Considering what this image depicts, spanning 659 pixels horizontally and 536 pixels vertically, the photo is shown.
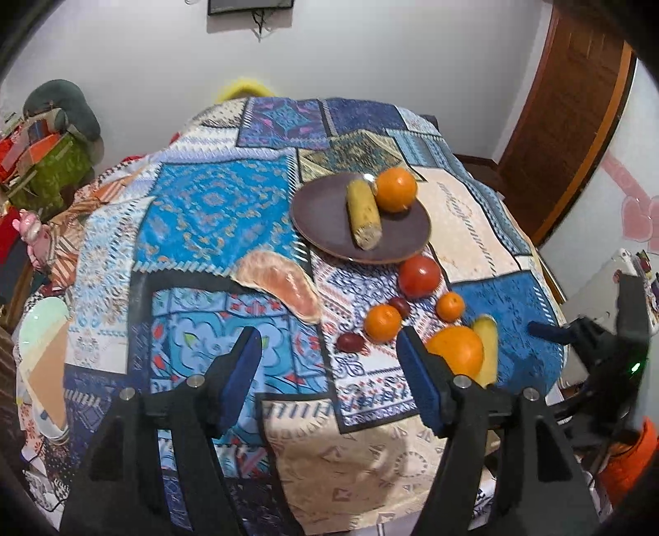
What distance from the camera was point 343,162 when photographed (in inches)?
17.68

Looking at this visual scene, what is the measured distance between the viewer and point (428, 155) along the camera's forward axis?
529 millimetres

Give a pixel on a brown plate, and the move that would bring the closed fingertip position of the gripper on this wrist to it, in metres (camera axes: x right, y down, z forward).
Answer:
(325,222), offset (-0.007, -0.092, 0.200)

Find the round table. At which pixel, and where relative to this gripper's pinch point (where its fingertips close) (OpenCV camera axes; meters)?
[370, 474], offset (0.032, 0.131, 0.018)

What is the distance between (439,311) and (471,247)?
0.500 feet

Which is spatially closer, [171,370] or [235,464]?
[235,464]

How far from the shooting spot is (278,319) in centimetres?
24.8

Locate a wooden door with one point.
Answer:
[572,115]

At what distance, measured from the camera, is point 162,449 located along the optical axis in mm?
144

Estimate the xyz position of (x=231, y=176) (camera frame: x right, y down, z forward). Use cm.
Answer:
(-16.8, -15.2, 39.0)

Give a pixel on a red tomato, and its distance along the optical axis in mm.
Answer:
[419,276], 259 mm

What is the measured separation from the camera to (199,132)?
423 mm

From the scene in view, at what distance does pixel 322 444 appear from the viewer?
0.538 ft

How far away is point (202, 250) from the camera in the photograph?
0.914 ft

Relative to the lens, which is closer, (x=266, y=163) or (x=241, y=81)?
(x=266, y=163)

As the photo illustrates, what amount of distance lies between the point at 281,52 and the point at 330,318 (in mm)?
1321

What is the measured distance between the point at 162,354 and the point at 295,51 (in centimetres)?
137.3

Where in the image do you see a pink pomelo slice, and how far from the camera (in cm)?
(284, 282), 25.6 cm

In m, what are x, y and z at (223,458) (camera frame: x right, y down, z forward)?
(-0.090, 0.161, 0.152)

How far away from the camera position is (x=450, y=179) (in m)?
0.46

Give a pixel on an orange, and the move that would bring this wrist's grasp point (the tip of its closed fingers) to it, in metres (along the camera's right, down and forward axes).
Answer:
(395,189), offset (0.088, -0.138, 0.194)

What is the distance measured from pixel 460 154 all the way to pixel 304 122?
178.7 cm

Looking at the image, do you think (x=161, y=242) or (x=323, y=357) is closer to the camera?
(x=323, y=357)
